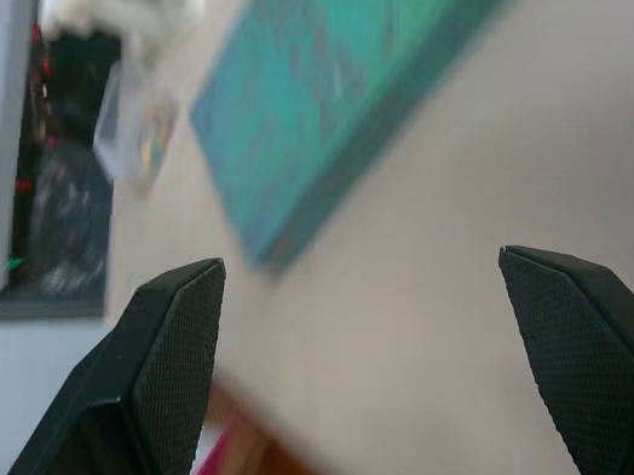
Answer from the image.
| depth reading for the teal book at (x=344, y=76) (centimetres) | 24.5 |
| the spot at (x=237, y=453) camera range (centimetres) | 32.1 |
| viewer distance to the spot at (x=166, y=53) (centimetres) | 49.8 |
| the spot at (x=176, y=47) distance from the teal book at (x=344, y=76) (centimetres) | 30.5 |
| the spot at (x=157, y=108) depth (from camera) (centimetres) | 49.1 |
